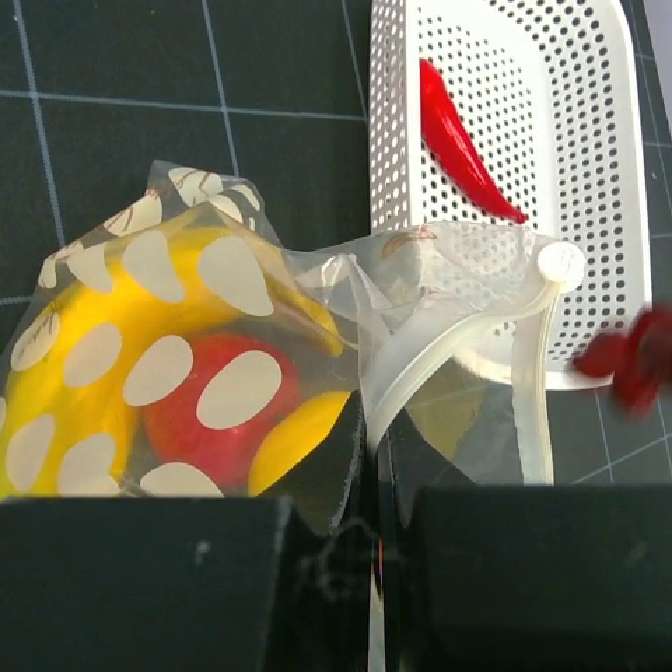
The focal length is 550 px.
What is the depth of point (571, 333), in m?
0.46
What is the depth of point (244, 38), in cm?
36.0
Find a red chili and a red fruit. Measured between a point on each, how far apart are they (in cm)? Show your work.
Red chili: at (459, 140), depth ≈ 41.3 cm
Red fruit: at (206, 406), depth ≈ 22.5 cm
Offset in the image plane ≈ 21.9 cm
Depth offset = 41.3 - 22.5 = 18.8 cm
Straight-line distance = √(offset in the image plane² + depth offset²) = √(21.9² + 18.8²) = 28.9 cm
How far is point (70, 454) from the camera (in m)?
0.22
